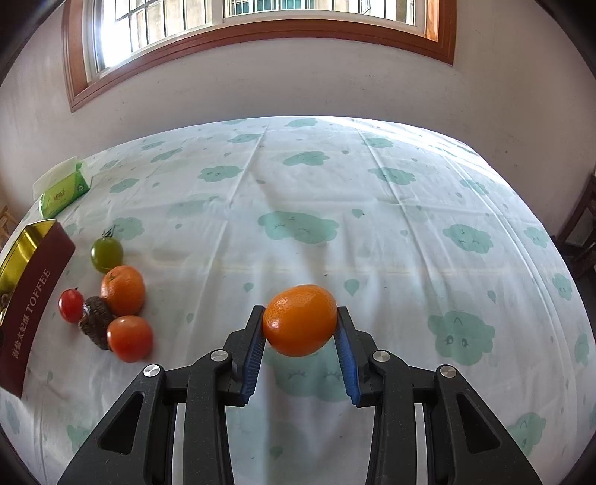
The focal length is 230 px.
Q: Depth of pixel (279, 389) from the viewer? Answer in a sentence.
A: The range from the camera to pixel (279, 389) is 11.6 centimeters.
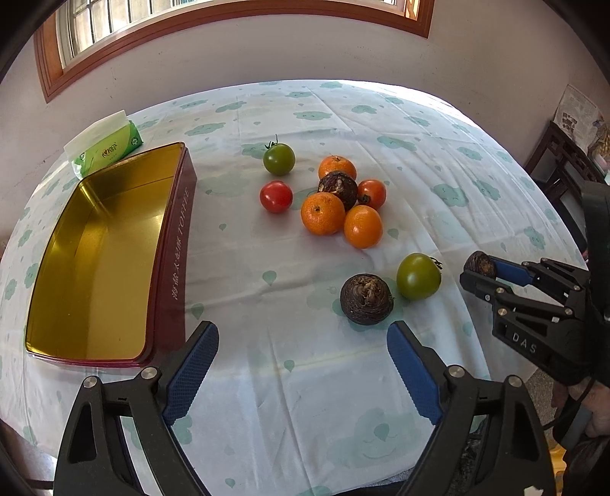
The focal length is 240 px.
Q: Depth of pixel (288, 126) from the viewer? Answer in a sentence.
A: The range from the camera to pixel (288, 126) is 33.0 centimeters.
